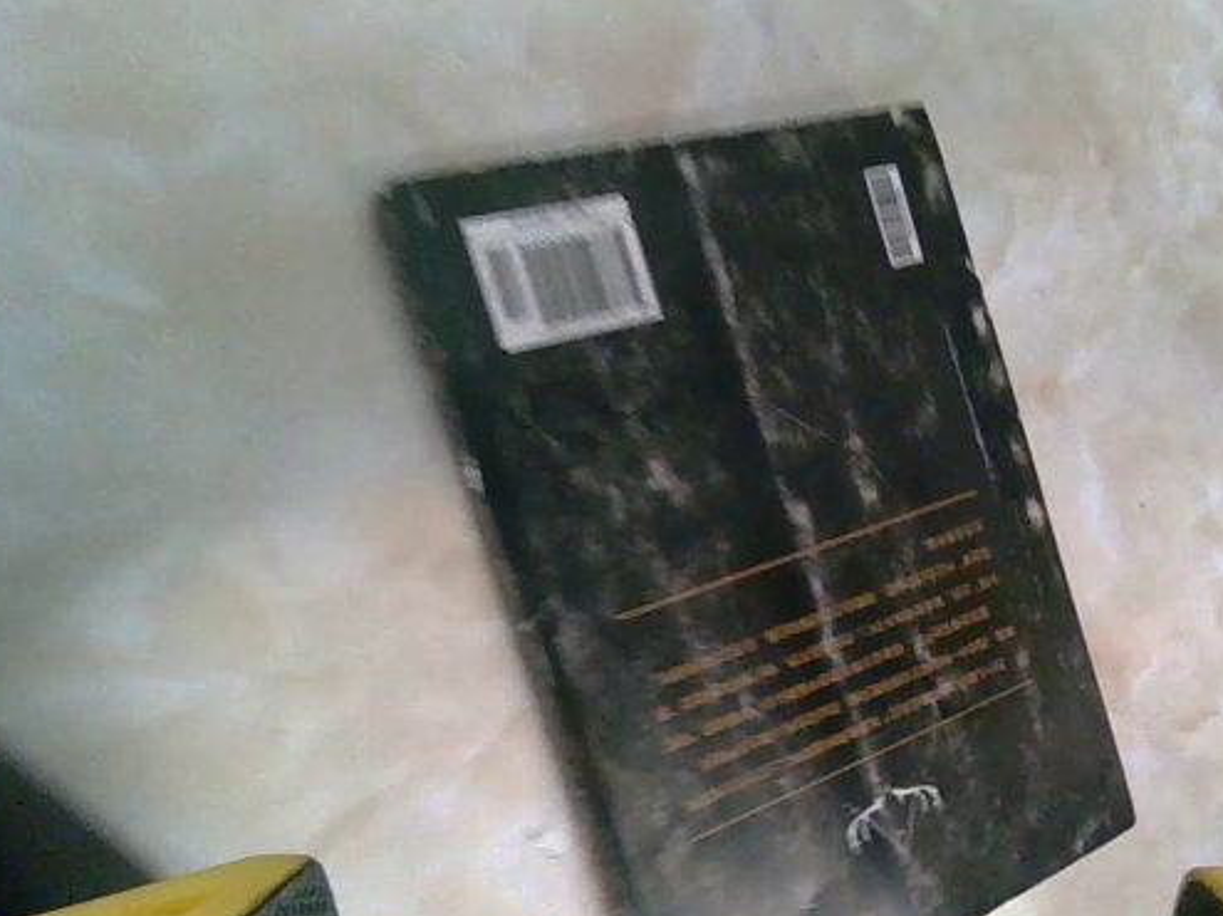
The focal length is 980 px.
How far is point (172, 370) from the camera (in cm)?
19.6
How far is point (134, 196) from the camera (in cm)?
19.6
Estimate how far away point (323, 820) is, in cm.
20.1
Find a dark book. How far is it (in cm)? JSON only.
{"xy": [714, 360], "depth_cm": 23.1}
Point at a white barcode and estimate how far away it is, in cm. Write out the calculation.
Location: (565, 276)
Opposite edges: (482, 287), (642, 251)
Apparent span = √((642 - 482)² + (287 - 251)²) = 164 px
True span ≈ 3.8 cm
Distance = focal length · true span / apparent span = 980 · 3.8 / 164 = 22.7 cm
